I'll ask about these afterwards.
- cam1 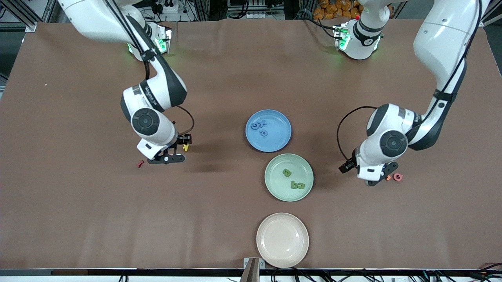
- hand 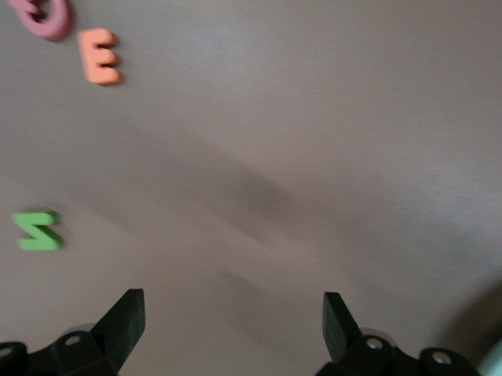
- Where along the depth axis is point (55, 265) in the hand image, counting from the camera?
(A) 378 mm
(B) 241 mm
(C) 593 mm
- B
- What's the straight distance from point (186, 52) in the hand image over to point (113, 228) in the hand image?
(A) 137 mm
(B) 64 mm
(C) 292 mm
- A
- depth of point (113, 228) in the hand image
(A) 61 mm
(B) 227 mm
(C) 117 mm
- B
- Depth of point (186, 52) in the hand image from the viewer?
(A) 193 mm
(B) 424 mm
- A
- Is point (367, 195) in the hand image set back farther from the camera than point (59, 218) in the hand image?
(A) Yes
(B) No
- B
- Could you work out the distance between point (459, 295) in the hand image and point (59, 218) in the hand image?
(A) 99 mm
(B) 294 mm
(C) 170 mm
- B
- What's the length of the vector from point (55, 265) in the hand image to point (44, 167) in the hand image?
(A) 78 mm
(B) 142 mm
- A
